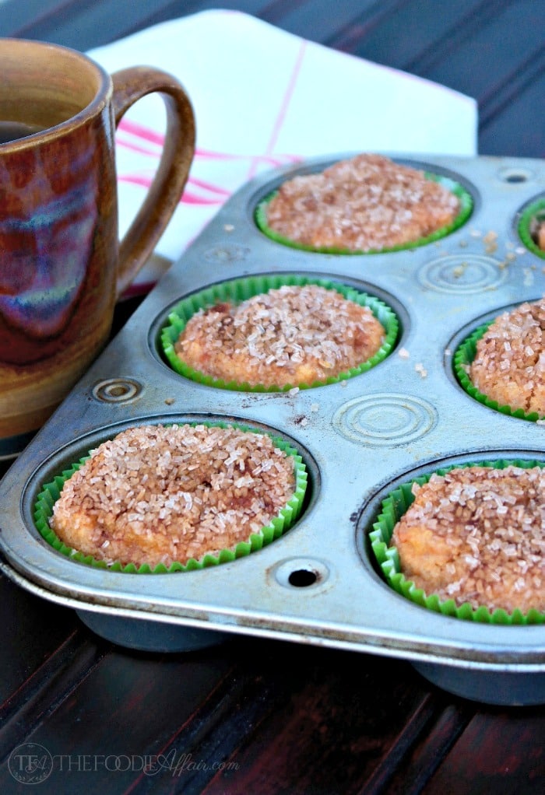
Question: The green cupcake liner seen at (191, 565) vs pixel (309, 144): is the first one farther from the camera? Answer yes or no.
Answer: no

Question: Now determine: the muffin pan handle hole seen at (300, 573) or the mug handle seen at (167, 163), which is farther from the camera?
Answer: the mug handle

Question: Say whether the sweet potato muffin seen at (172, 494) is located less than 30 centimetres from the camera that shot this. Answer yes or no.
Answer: no

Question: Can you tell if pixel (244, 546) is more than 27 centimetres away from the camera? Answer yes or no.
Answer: yes

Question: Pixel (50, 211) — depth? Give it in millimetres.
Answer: approximately 407 millimetres

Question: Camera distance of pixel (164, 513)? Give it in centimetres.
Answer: approximately 39 centimetres

